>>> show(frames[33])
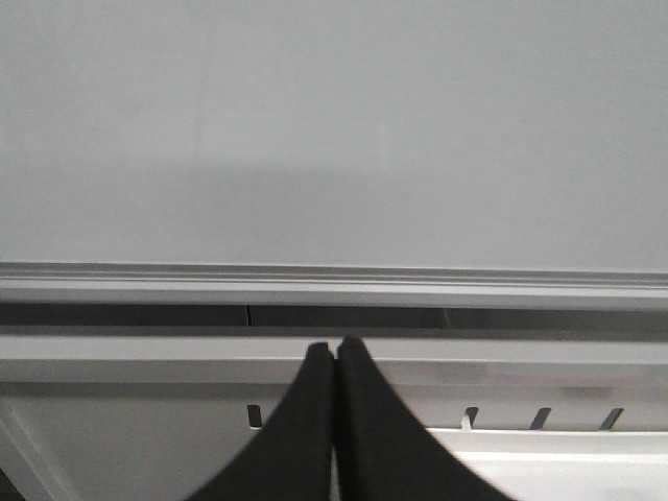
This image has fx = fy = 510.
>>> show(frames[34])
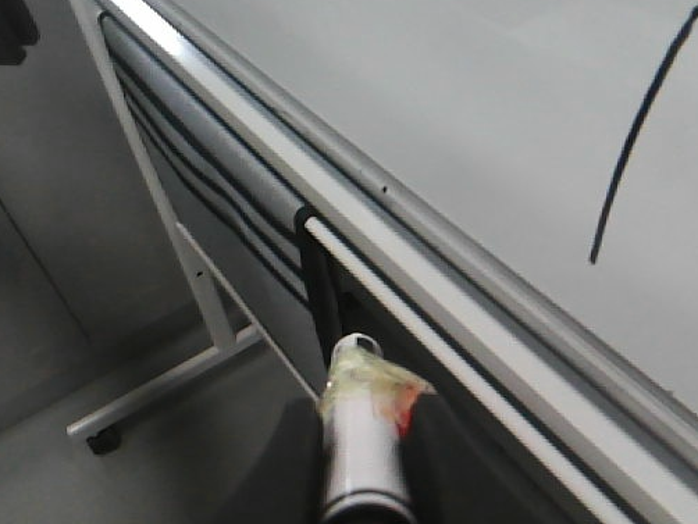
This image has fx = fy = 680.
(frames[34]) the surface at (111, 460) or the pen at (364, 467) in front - The pen at (364, 467).
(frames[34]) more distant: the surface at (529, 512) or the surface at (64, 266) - The surface at (64, 266).
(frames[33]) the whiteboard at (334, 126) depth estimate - 19.4 cm.
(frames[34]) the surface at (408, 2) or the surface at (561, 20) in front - The surface at (561, 20).
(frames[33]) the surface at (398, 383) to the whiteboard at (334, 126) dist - 13.9 cm.
